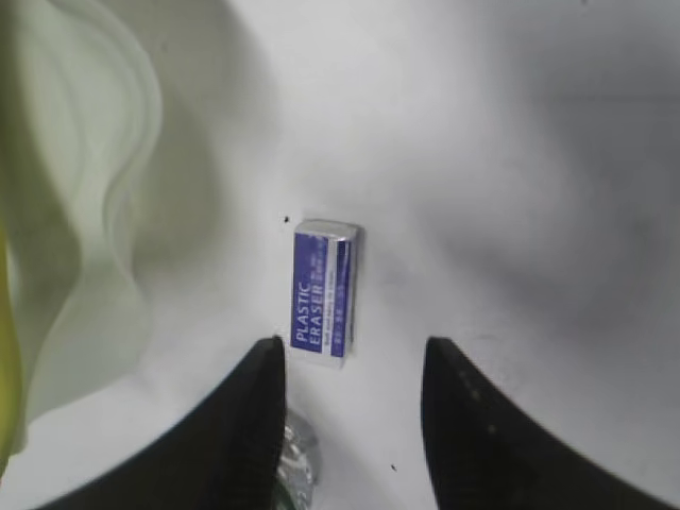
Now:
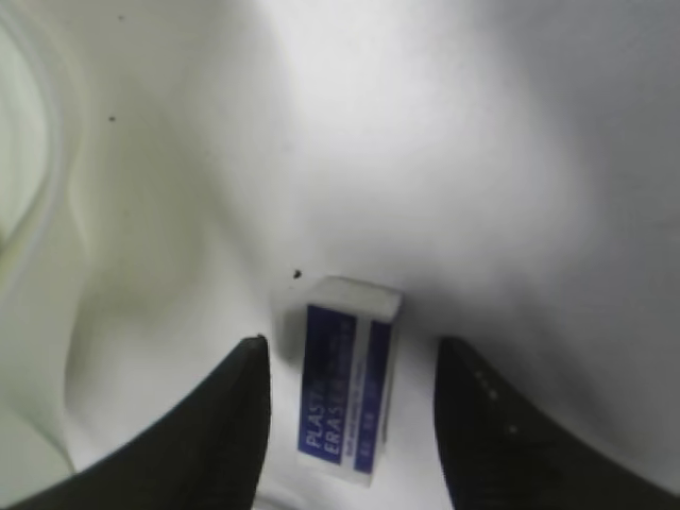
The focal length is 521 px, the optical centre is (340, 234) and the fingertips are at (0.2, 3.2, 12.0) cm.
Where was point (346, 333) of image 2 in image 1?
[321, 250]
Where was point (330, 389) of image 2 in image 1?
[312, 294]
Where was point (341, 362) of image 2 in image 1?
[319, 273]
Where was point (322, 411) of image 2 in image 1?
[307, 312]
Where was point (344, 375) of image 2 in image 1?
[321, 282]
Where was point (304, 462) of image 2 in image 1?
[295, 355]
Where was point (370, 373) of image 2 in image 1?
[339, 278]
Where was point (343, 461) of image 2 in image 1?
[323, 350]
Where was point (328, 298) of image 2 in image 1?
[308, 228]
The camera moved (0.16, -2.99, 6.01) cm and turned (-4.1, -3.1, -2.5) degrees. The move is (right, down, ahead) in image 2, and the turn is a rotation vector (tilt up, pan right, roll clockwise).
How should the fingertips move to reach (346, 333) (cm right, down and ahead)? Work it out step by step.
Match in image 1: (321, 250)
Lens distortion: small
Corrected for the turn = (321, 250) rotated by (4.1, 3.1, 2.5) degrees = (349, 212)
Disparity in y = 212 − 333 = -121 px
Pixels from centre = 212 − 234 = -22 px
Depth = (focal length × move down − pixels from centre × move ahead) ÷ disparity = (521 × (-2.99) − (-22) × 6.01) ÷ (-121) = (-1557.79 − (-132.22)) ÷ (-121) = -1425.57 ÷ (-121) = 11.8 cm
Right of the camera = (x − centre x) × depth ÷ focal length = (346 − 340) × 11.8 ÷ 521 = 0.1 cm
Down from the camera = (y − centre y) × depth ÷ focal length = (333 − 234) × 11.8 ÷ 521 = 2.2 cm
Offset = (right, down, depth) − fingertips = (0.1, 2.2, 11.8) − (0.2, 3.2, 12.0) = (-0.1, -1.0, -0.2) cm
Would closing now pinch that exact spot? yes
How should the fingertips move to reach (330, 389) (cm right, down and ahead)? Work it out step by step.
Match in image 1: (312, 294)
Lens distortion: small
Corrected for the turn = (312, 294) rotated by (4.1, 3.1, 2.5) degrees = (339, 256)
Disparity in y = 256 − 389 = -133 px
Pixels from centre = 256 − 234 = 22 px
Depth = (focal length × move down − pixels from centre × move ahead) ÷ disparity = (521 × (-2.99) − 22 × 6.01) ÷ (-133) = (-1557.79 − 132.22) ÷ (-133) = -1690.01 ÷ (-133) = 12.7 cm
Right of the camera = (x − centre x) × depth ÷ focal length = (330 − 340) × 12.7 ÷ 521 = -0.2 cm
Down from the camera = (y − centre y) × depth ÷ focal length = (389 − 234) × 12.7 ÷ 521 = 3.8 cm
Offset = (right, down, depth) − fingertips = (-0.2, 3.8, 12.7) − (0.2, 3.2, 12.0) = (-0.4, 0.6, 0.7) cm
Would closing now pinch that exact spot? yes
